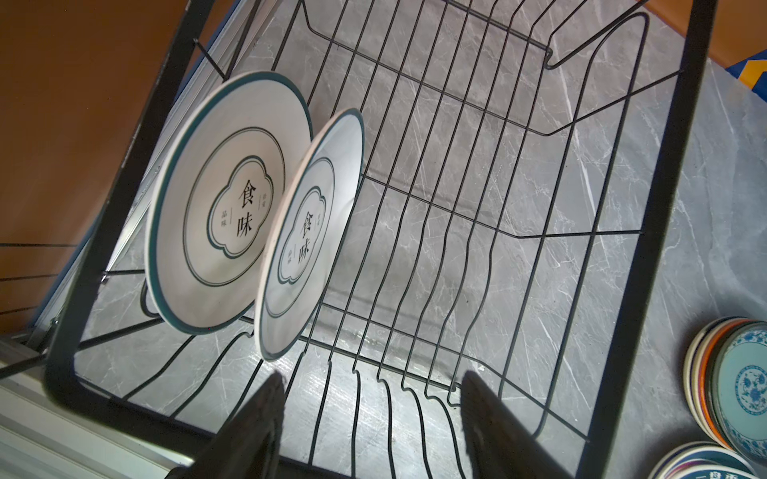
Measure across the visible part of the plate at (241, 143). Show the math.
Actual size: about 15.0 cm
Edge pixels: (174, 326), (265, 72)
Size in pixels = sqrt((265 - 174)^2 + (326 - 72)^2) = 270 px
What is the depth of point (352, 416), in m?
0.296
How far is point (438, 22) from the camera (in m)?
0.320
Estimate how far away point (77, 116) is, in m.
0.246
